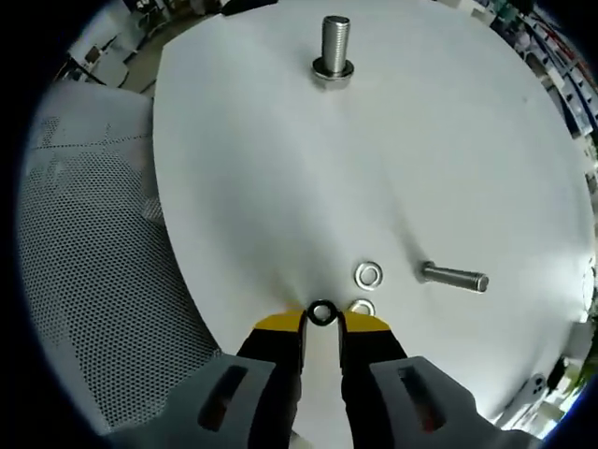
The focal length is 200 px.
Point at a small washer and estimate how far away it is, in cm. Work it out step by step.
Location: (364, 267)
Edges: (358, 286), (378, 266)
Apparent size = √((378 - 358)² + (286 - 266)²) = 28 px
True size ≈ 1.9 cm
Depth = focal length × true size / apparent size = 200 × 1.9 / 28 = 13.6 cm
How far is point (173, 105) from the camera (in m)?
0.146
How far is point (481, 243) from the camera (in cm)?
13.1
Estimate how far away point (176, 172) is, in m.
0.137
